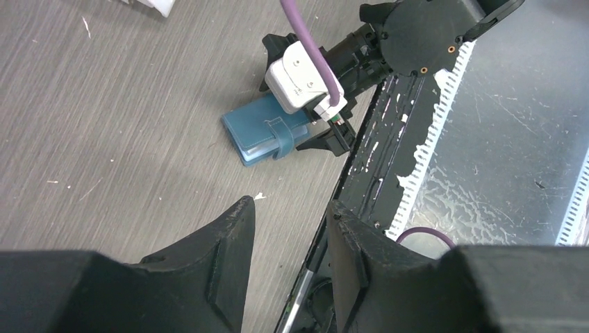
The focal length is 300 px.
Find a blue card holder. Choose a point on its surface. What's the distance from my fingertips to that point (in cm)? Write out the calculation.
Where the fingertips would meet: pixel (289, 204), depth ≈ 14.9 cm
Blue card holder: pixel (267, 131), depth ≈ 36.0 cm
Forward = object depth - fingertip depth = 36.0 - 14.9 = 21.1 cm
Right of the fingertips ≈ -3.0 cm
Down from the fingertips ≈ -6.2 cm
Total distance = √(forward² + right² + down²) = √(21.1² + (-3.0)² + (-6.2)²) = 22.2 cm
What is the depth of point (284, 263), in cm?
43.1
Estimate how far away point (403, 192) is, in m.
0.477
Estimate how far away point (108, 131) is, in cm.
36.2
